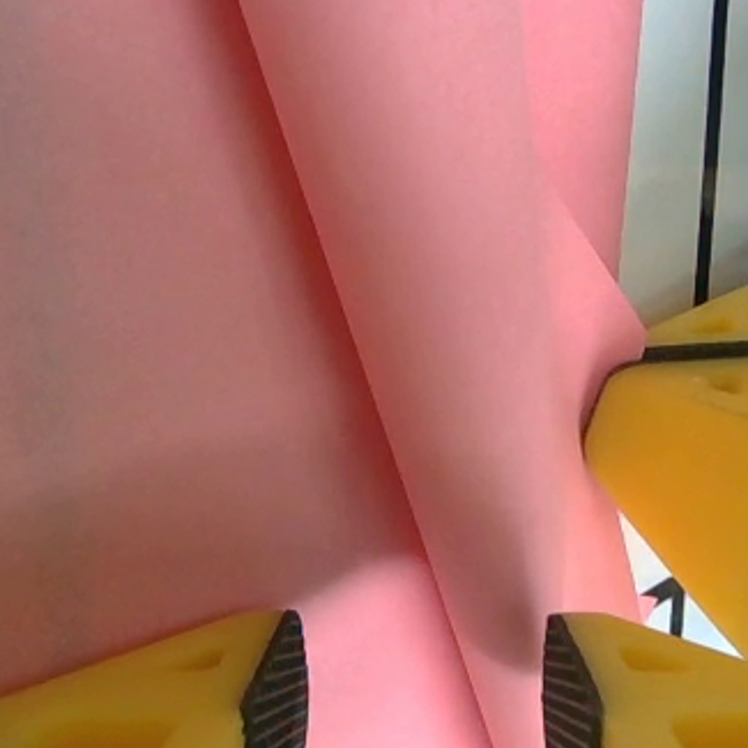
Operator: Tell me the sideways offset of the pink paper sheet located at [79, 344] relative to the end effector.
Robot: Left by 1 in.
